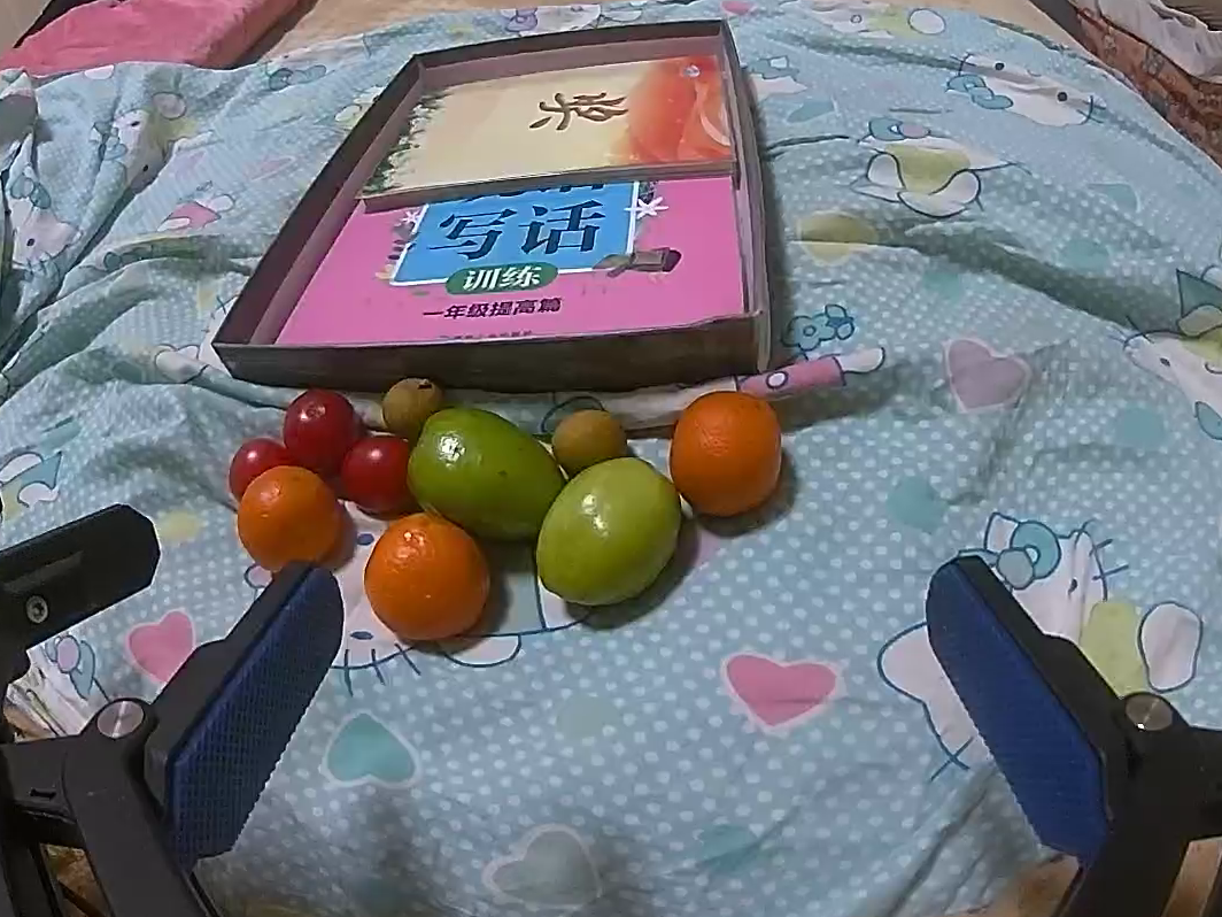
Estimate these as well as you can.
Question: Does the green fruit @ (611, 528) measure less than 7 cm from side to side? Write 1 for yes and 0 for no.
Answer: 1

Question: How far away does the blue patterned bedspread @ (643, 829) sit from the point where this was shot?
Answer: Roughly 15.9 cm.

